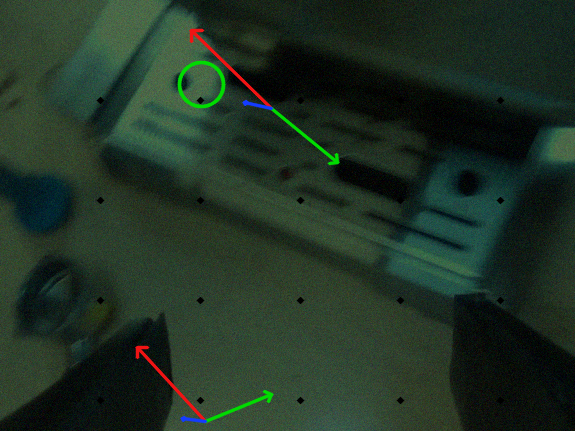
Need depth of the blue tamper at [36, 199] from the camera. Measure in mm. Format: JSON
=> {"value_mm": 437}
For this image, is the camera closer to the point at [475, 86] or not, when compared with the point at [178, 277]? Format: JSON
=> {"value": true}
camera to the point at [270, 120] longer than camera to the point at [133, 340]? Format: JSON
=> {"value": true}
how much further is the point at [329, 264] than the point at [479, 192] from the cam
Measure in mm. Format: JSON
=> {"value_mm": 65}
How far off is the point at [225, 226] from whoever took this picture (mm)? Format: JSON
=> {"value_mm": 428}
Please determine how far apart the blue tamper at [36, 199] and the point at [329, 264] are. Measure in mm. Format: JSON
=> {"value_mm": 238}
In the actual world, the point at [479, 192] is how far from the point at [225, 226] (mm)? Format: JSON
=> {"value_mm": 192}
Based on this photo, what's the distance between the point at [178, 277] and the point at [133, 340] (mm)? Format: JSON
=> {"value_mm": 334}
